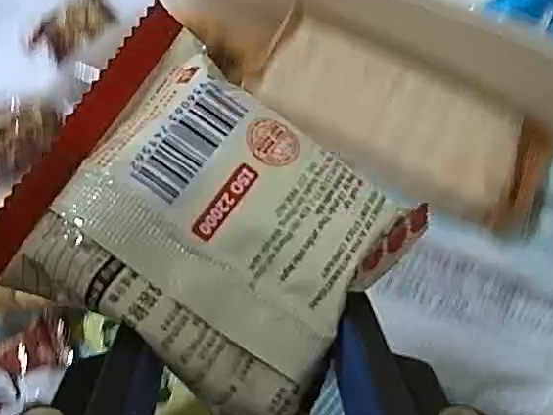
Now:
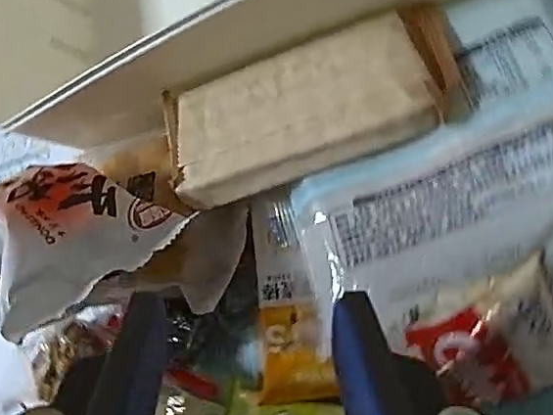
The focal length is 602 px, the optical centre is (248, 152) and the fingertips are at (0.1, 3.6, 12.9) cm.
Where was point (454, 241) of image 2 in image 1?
[431, 322]
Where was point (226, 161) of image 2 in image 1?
[308, 100]
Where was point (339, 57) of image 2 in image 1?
[456, 110]
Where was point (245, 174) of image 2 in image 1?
[314, 123]
